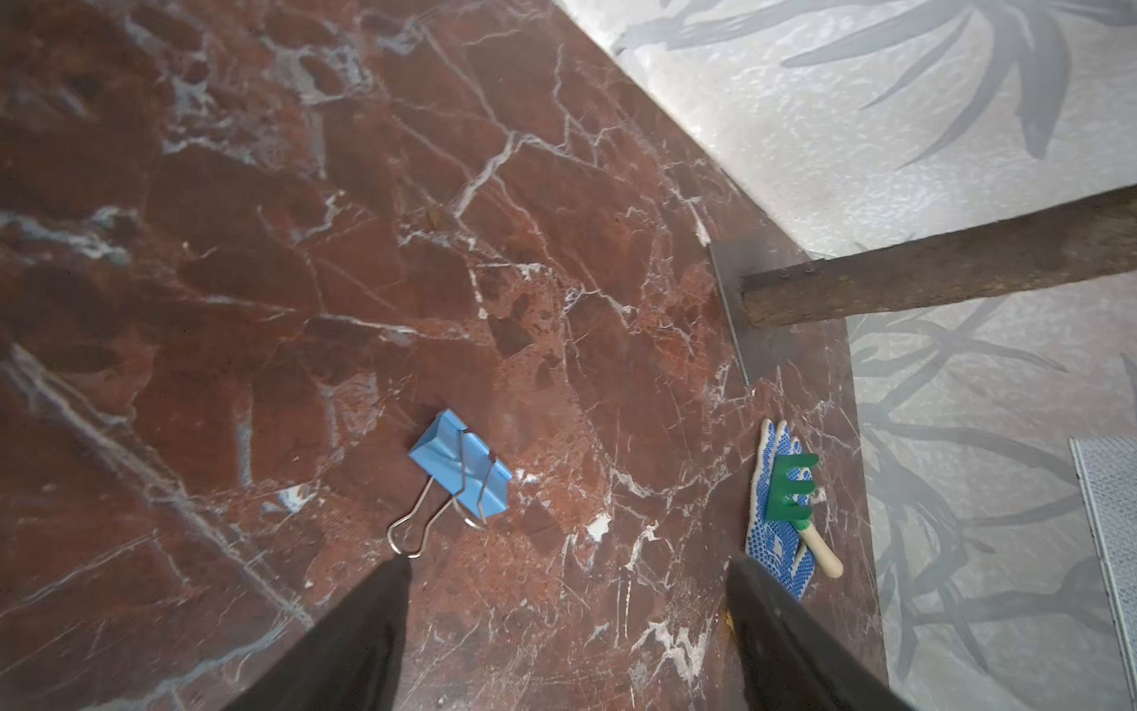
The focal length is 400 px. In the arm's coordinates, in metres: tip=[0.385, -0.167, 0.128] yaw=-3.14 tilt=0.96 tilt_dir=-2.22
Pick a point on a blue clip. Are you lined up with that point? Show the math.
Blue clip: pixel (462, 470)
Where the gripper would land if lowered straight down: (396, 520)
Error right in the picture ≈ 0.020 m
Error up in the picture ≈ 0.021 m
Picture right, in the arm's axes = (cos(yaw), sin(yaw)) = (cos(-3.14), sin(-3.14)) = (-1.000, -0.002)
Picture up, in the arm's axes = (-sin(yaw), cos(yaw)) = (0.002, -1.000)
Move = error right × picture right + error up × picture up = 0.020 × (-1.000, -0.002) + 0.021 × (0.002, -1.000) = (-0.020, -0.021) m
Target = tip + move = (0.385, -0.167) + (-0.020, -0.021) = (0.365, -0.188) m
Distance to move = √((-0.020)² + (-0.021)²) = 0.029 m
Lined up (within 0.02 m)? 0.029 ≥ 0.02, so no
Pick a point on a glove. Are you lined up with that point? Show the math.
Glove: pixel (773, 537)
Where the gripper would land if lowered straight down: (396, 520)
Error right in the picture ≈ 0.362 m
Error up in the picture ≈ -0.046 m
Picture right, in the arm's axes = (cos(yaw), sin(yaw)) = (cos(-3.14), sin(-3.14)) = (-1.000, -0.002)
Picture up, in the arm's axes = (-sin(yaw), cos(yaw)) = (0.002, -1.000)
Move = error right × picture right + error up × picture up = 0.362 × (-1.000, -0.002) + (-0.046) × (0.002, -1.000) = (-0.362, 0.045) m
Target = tip + move = (0.385, -0.167) + (-0.362, 0.045) = (0.023, -0.122) m
Distance to move = √((-0.362)² + 0.045²) = 0.365 m
Lined up (within 0.02 m)? 0.365 ≥ 0.02, so no
